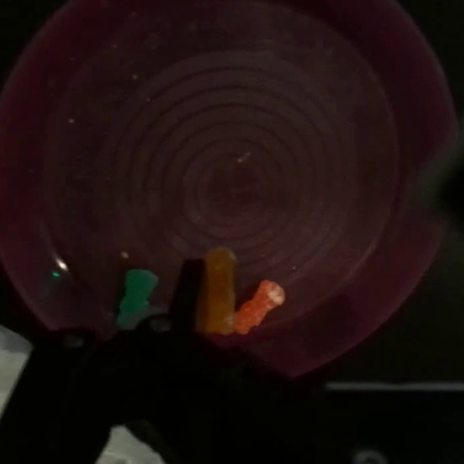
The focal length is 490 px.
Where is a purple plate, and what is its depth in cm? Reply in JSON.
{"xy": [228, 119], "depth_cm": 19.7}
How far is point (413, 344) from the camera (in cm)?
26.4
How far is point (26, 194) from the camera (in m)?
0.19
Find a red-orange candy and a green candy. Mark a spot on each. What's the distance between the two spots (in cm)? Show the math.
Red-orange candy: at (262, 307), depth ≈ 22.8 cm
Green candy: at (137, 295), depth ≈ 21.7 cm
Offset across the image ≈ 5.7 cm
Depth offset = 22.8 − 21.7 = 1.1 cm
Distance = √(offset across the image² + depth offset²) = √(5.7² + 1.1²) = 5.8 cm
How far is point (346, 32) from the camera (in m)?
0.19
